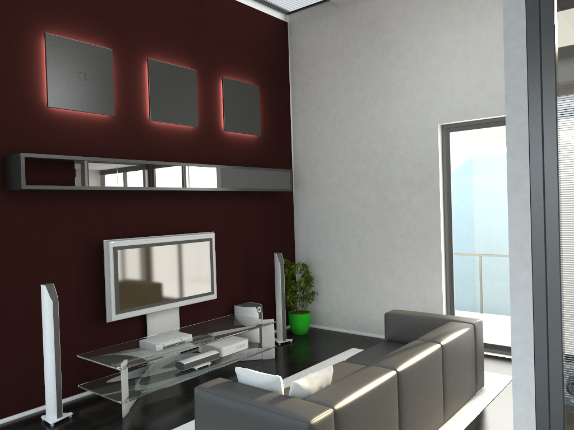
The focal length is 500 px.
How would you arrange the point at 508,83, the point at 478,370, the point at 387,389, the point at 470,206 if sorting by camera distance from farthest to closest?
the point at 470,206 → the point at 478,370 → the point at 387,389 → the point at 508,83

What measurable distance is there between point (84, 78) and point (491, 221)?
182 inches

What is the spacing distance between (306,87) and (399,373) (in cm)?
486

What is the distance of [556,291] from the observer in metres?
1.13

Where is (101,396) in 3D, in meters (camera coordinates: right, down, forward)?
(-1.66, 1.62, 4.44)

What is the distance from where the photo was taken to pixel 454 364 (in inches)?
159

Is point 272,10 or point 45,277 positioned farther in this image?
point 272,10

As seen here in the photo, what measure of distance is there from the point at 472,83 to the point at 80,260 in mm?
4652

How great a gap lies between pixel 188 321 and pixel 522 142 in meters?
5.16

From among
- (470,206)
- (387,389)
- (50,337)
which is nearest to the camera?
(387,389)

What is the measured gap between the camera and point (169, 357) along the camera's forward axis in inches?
217

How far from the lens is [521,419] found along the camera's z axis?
3.91 feet

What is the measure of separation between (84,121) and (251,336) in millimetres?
3169

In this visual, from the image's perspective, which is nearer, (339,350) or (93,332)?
(93,332)

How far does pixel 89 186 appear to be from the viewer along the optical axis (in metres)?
4.58

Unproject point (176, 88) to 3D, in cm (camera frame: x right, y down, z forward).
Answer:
(-126, -145, 568)

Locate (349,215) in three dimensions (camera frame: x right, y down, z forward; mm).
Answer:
(855, 4, 6798)

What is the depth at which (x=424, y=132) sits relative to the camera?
608cm

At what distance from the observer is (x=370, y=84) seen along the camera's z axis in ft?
21.4

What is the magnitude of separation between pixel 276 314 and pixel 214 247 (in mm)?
1317

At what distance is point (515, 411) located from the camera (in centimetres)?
120

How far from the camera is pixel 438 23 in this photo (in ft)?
19.5
